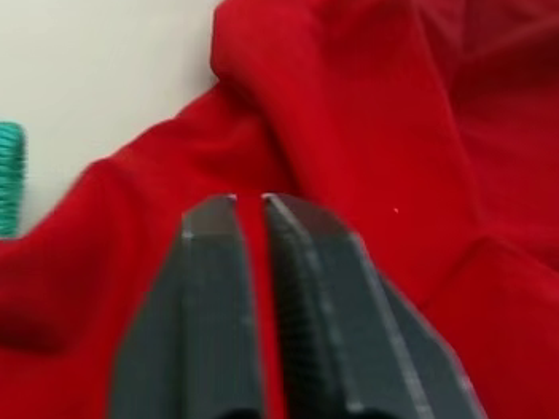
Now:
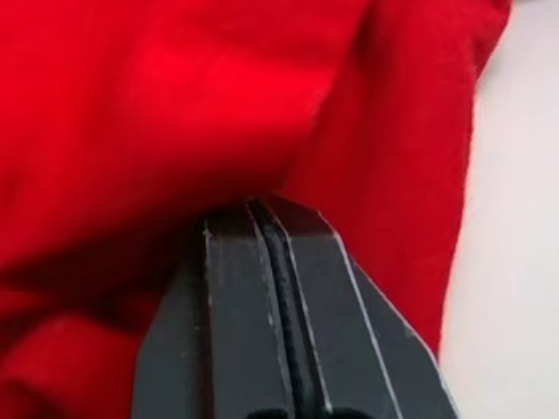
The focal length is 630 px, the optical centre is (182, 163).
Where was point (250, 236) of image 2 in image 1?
on the gripper
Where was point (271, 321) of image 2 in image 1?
on the gripper
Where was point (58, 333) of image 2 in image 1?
out of view
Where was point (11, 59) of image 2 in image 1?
out of view
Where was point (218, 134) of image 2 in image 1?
out of view
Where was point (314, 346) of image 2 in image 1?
on the gripper
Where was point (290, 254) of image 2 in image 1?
on the gripper
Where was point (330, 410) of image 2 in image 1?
on the gripper
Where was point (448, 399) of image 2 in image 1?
on the gripper
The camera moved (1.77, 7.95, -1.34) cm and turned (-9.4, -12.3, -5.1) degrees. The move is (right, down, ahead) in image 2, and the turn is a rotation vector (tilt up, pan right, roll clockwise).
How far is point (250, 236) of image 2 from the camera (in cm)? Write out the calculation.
Same point in image 1: it moves with the camera, so can't triangulate
Depth by eye: about 7.2 cm
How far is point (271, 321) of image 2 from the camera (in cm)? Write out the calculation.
Same point in image 1: it moves with the camera, so can't triangulate
Depth by eye: about 6.3 cm
